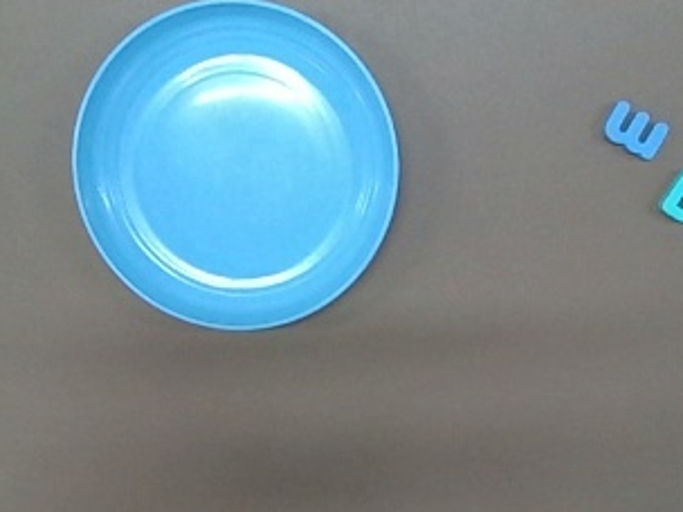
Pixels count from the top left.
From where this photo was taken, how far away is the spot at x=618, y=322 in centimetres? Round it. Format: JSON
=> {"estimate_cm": 57}
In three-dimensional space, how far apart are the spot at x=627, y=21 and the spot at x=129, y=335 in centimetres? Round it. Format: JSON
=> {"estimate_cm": 37}
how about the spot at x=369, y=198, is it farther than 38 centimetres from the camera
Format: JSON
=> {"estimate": true}
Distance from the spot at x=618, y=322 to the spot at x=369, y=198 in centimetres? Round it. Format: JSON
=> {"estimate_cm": 18}
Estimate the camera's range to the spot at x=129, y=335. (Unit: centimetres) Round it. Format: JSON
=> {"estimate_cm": 57}
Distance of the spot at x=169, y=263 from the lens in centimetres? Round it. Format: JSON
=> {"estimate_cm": 55}
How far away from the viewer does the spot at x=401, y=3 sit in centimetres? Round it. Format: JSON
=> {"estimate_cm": 54}
